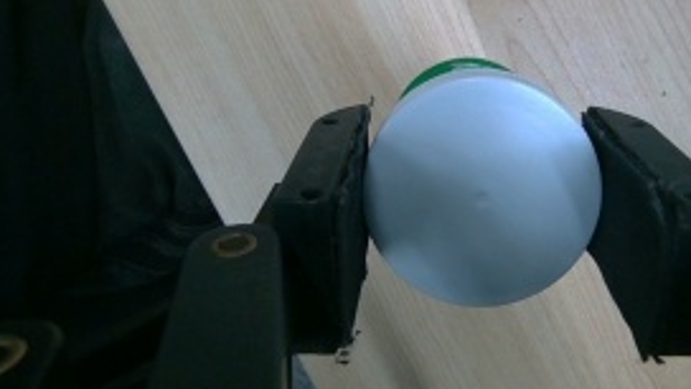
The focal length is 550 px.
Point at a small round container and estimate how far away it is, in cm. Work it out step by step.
Location: (481, 204)
Edges: (383, 122), (577, 258)
Size in the image = sqrt((577 - 383)**2 + (258 - 122)**2) = 237 px
Real size ~ 3.7 cm
Distance from the camera = focal length * real size / size in the image = 550 * 3.7 / 237 = 8.6 cm
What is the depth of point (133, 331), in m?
0.062
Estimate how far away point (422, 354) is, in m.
0.222
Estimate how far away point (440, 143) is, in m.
0.085
